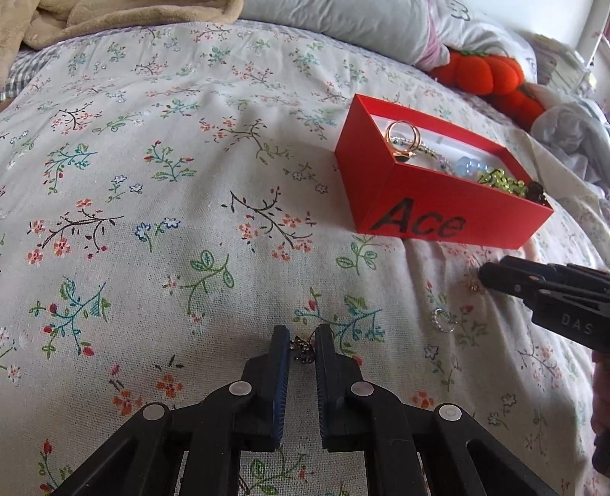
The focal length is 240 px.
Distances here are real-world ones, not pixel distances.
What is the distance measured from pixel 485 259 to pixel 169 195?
228mm

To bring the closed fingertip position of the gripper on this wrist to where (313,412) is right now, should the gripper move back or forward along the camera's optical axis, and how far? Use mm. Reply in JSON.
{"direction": "back", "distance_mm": 28}

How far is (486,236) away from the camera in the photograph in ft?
0.630

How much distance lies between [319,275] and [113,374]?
0.359 ft

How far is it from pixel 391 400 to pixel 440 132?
22.7 centimetres

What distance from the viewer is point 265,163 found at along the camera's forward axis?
0.185 meters

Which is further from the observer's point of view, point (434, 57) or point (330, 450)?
point (434, 57)

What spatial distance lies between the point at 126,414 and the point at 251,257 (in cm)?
9.4

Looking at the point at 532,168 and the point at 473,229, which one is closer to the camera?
the point at 473,229

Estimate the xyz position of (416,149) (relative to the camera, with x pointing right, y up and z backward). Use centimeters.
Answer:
(8.7, 8.4, -19.8)

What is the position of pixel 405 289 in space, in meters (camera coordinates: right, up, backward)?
(0.058, -0.019, -0.157)

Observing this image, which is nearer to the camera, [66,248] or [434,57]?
[66,248]

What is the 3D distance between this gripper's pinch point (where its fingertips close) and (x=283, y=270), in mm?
32

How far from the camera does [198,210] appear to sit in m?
0.143

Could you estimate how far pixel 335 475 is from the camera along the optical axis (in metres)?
0.085

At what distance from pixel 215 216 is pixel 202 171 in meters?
0.041

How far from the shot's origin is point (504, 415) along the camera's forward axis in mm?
112

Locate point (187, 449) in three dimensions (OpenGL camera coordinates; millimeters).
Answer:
(-33, -54, -60)

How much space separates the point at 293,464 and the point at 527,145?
671 mm

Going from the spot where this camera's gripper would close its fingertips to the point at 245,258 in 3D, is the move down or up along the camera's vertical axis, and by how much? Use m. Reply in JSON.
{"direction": "up", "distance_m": 0.034}

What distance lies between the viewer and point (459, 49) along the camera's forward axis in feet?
2.007

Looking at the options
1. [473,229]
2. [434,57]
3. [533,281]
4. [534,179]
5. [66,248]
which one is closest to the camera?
[66,248]

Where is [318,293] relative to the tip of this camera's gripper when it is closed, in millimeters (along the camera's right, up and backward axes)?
(6, 17, -9)

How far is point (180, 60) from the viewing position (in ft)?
1.007

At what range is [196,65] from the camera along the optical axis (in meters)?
0.314

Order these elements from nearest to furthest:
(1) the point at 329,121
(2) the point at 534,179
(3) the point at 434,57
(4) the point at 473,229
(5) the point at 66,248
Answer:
(5) the point at 66,248 → (4) the point at 473,229 → (1) the point at 329,121 → (2) the point at 534,179 → (3) the point at 434,57

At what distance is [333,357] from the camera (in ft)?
0.306
